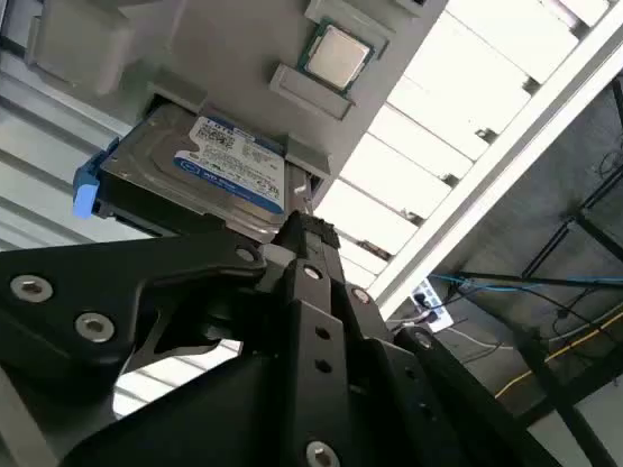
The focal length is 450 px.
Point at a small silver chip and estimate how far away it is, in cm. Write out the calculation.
Pixel: (338, 56)
Edge pixels: (313, 44), (359, 70)
Size in pixels = √((359 − 313)² + (70 − 44)²) = 53 px
True size ≈ 3.3 cm
Depth = focal length × true size ÷ size in pixels = 450 × 3.3 ÷ 53 = 28.0 cm
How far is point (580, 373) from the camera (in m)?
1.533
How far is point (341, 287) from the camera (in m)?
0.128
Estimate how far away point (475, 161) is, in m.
0.331
